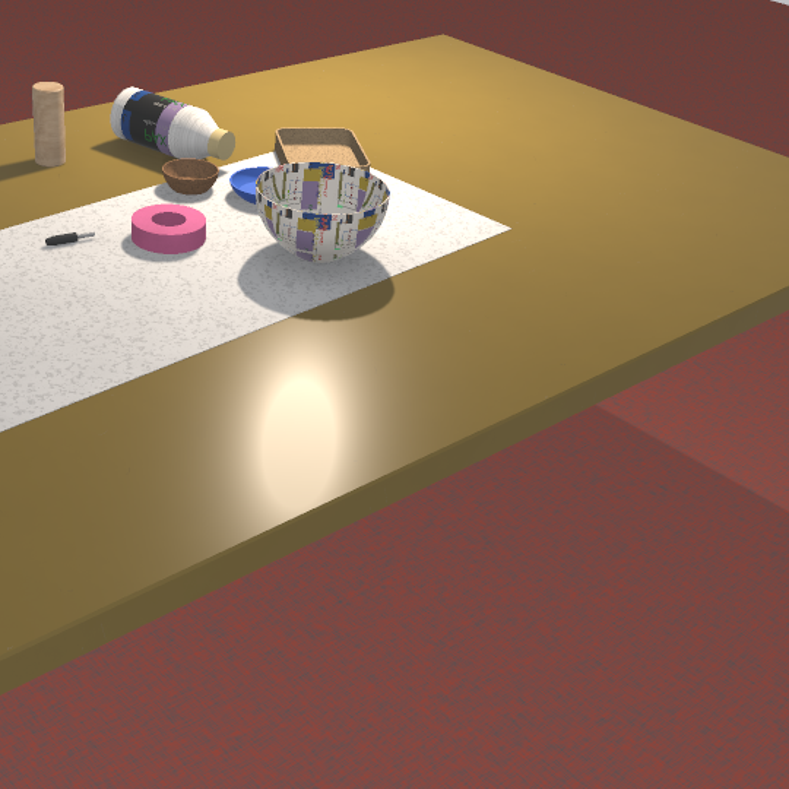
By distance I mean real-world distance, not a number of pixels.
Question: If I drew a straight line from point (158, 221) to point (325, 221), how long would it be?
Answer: 178 millimeters

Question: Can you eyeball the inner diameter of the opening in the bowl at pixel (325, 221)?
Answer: 119 millimeters

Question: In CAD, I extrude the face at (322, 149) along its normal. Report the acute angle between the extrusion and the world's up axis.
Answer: 2°

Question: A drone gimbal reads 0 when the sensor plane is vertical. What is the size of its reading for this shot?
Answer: 31°

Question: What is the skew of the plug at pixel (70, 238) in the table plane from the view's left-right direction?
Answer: 33°

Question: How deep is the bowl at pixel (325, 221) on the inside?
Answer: 59 millimeters

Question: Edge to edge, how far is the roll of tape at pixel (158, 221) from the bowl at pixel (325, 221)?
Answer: 51 millimeters

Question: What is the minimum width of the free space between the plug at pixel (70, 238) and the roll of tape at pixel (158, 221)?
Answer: 33 millimeters

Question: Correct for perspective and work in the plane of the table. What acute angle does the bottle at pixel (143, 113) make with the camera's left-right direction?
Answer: 33°

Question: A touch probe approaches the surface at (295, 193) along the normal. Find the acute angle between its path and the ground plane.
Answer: 23°

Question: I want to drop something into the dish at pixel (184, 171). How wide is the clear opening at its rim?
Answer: 54 millimeters

